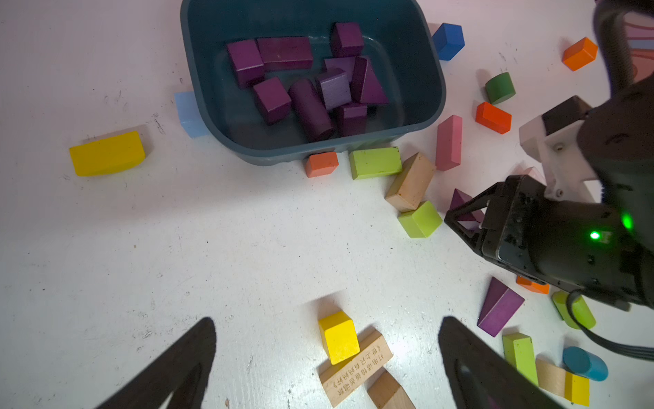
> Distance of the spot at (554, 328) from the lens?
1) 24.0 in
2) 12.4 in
2
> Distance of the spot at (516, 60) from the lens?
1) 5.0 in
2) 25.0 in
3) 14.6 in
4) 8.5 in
3
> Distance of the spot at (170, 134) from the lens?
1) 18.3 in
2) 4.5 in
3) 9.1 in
3
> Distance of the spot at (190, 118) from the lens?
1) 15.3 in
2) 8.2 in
2
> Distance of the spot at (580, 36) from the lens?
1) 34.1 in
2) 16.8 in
2
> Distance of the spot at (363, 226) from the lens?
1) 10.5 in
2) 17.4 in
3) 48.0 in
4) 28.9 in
1
